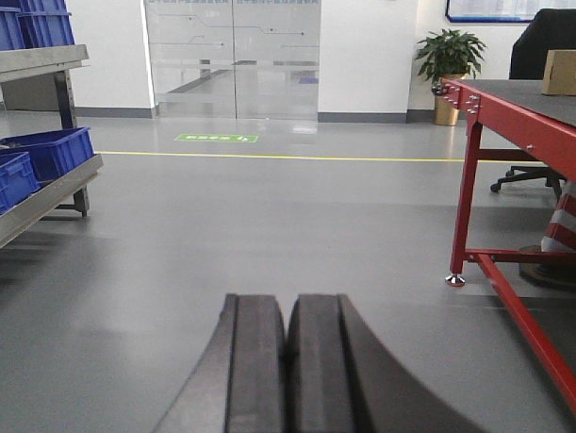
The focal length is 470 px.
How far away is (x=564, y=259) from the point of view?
71.75 inches

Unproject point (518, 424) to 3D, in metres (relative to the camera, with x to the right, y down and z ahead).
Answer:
(0.610, 0.553, 1.255)

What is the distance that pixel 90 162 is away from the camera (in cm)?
225.0

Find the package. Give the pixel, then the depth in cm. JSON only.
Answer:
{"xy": [566, 72], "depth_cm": 157.6}

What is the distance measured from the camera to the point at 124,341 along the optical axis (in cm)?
158.4

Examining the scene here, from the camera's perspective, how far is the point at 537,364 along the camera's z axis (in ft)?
4.80

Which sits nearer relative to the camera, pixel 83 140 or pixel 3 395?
pixel 3 395

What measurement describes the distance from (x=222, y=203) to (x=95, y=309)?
44.45 inches

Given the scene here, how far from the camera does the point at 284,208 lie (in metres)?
2.65

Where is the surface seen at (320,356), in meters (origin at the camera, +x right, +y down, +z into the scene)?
(0.006, 0.027, 0.090)

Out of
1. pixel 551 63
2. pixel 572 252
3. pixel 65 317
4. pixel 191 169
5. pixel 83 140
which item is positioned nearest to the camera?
pixel 551 63

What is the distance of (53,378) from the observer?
1.43 metres

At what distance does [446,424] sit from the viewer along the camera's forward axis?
7.2cm

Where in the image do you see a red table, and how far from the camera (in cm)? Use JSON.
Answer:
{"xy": [527, 132], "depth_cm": 127.4}

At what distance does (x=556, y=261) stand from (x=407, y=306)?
61.9 cm

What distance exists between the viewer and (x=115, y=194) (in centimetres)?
289.1

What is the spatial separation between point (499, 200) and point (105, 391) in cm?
234.5

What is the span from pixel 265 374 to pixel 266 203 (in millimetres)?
2656
